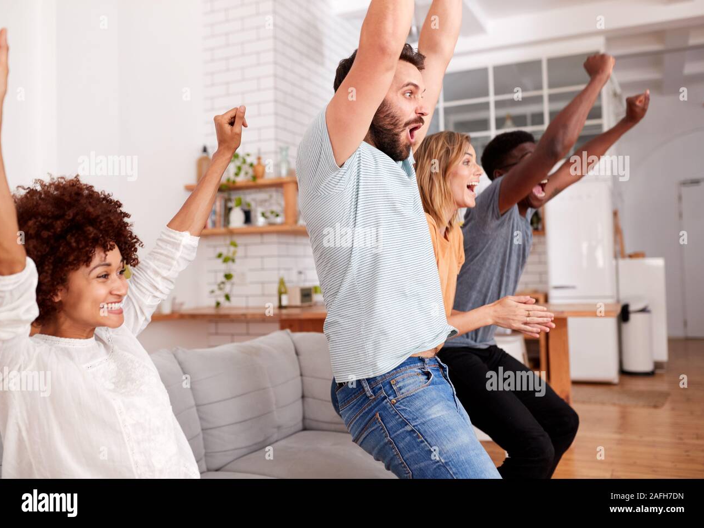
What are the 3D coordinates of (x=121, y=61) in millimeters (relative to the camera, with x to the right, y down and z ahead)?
(-1526, -1342, 4162)

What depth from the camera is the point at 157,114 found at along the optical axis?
450 cm

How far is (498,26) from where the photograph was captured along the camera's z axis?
5.74 m

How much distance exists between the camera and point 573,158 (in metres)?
2.03

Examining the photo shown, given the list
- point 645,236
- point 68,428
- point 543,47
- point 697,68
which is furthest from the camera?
point 645,236

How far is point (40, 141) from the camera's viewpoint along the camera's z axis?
3.52 meters

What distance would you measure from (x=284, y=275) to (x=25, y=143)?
1993 millimetres

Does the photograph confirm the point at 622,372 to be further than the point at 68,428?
Yes

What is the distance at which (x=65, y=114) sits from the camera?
3641 mm

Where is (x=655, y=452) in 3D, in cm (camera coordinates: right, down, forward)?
(157, 98, 326)

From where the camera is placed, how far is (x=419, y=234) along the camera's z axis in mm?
1194

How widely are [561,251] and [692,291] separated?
3915 mm

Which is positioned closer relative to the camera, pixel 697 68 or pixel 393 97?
pixel 393 97

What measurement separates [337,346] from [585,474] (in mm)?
2303

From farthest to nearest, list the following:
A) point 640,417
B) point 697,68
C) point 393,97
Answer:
point 697,68 > point 640,417 > point 393,97

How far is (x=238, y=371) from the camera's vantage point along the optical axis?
215 centimetres

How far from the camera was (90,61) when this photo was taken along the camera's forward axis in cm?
384

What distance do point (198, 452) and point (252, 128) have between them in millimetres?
3328

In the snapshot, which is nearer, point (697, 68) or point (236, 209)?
point (236, 209)

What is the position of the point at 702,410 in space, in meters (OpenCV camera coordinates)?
(2.36, 0.99, 4.23)

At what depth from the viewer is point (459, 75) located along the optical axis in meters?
5.98

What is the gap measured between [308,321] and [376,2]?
3.21m

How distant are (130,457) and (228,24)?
451 cm
